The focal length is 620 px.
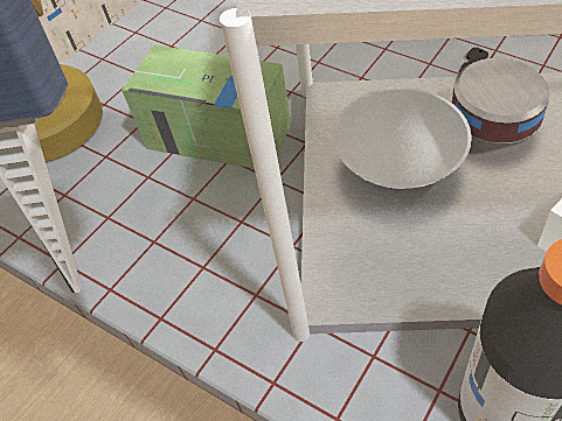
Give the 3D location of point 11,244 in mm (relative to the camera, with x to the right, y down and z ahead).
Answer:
(-227, 29, 553)

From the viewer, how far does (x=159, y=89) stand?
540 millimetres

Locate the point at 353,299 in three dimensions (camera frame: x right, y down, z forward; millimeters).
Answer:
(55, 67, 463)

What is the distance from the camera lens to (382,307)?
45.5cm

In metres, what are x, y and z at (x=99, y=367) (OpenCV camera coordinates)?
(-0.407, 0.358, 1.460)

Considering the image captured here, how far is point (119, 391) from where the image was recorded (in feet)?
4.655

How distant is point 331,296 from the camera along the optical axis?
1.530 ft

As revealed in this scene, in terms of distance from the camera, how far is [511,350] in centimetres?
29.6

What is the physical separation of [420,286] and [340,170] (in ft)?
0.437

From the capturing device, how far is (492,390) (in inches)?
13.06

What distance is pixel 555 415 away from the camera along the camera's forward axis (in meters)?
0.324

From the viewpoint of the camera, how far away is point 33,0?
0.513 metres

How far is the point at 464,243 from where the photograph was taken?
18.90 inches

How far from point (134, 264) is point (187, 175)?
0.099m
